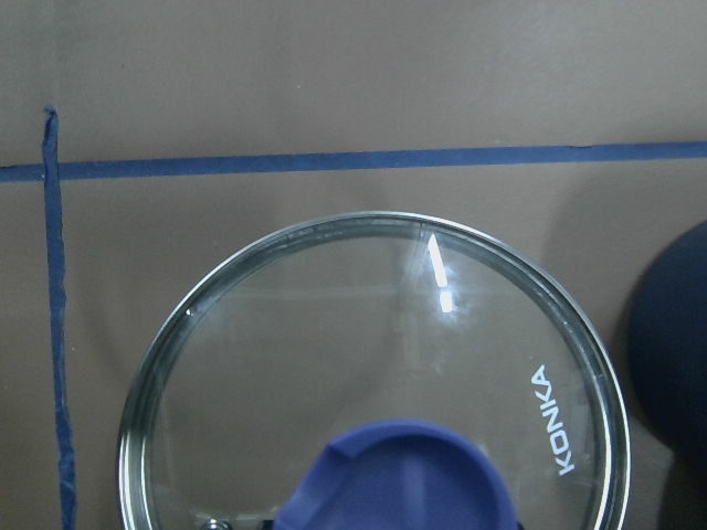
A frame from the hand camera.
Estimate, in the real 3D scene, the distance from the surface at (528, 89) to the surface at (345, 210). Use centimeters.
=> around 12.7 centimetres
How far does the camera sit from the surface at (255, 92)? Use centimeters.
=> around 29.5 centimetres
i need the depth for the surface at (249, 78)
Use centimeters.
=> around 29.4 centimetres
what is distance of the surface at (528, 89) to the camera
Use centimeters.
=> around 29.9 centimetres
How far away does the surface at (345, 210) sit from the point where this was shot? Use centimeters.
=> around 29.8 centimetres
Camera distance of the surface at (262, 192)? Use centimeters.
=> around 29.6 centimetres
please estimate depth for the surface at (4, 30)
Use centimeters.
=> around 29.1 centimetres
